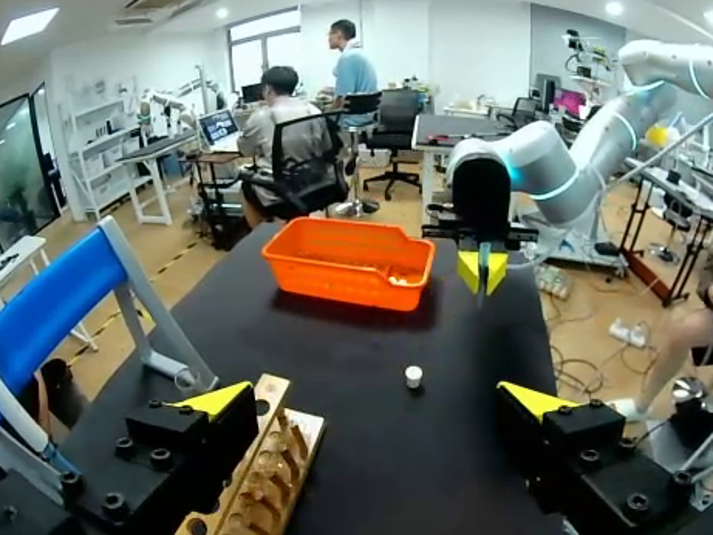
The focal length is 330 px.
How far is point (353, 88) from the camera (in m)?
2.052
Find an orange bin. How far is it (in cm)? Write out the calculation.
Position in the image: (342, 248)
Edges: (263, 249), (429, 272)
Size in pixels = √((429 - 263)² + (272 - 249)²) = 168 px
Real size ≈ 31.7 cm
Distance from the camera = focal length × real size / size in pixels = 330 × 31.7 / 168 = 62.3 cm
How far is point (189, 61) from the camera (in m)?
4.095
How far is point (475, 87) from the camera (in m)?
4.245
